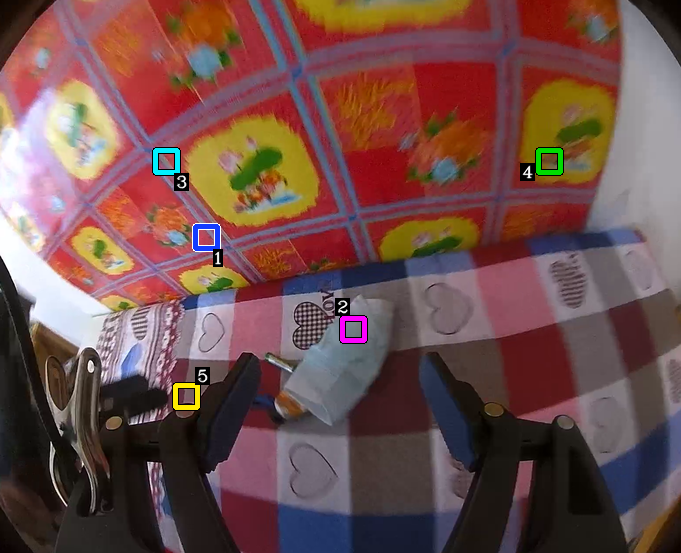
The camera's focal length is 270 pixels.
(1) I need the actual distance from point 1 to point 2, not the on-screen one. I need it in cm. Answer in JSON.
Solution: {"value_cm": 19.7}
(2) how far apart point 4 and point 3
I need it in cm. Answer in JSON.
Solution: {"value_cm": 35.7}
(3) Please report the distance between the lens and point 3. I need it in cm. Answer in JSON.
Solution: {"value_cm": 19.6}
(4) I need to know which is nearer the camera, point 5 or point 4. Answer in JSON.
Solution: {"value": "point 4"}
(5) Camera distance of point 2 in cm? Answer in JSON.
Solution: {"value_cm": 24.9}
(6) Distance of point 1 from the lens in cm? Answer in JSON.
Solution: {"value_cm": 28.6}
